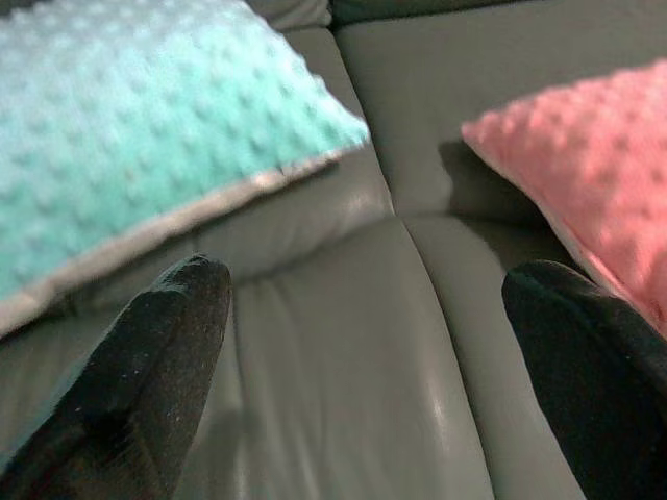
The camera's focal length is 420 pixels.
Depth order question: does the spot at [466, 167] come after the teal pillow located at [134, 134] going away from the camera?
A) No
B) Yes
Answer: B
Estimate the camera's range to the spot at [306, 394].
A) 251 mm
B) 433 mm
Answer: A
Is the spot at [414, 315] more remote from the camera than the spot at [166, 468]?
A) Yes
B) No
Answer: A
The teal pillow located at [134, 134] is how far from the spot at [306, 394]?
A) 186 mm
B) 336 mm
Answer: A
Which object has the greater depth, the spot at [627, 46] or the spot at [369, 448]?
A) the spot at [627, 46]
B) the spot at [369, 448]
Answer: A
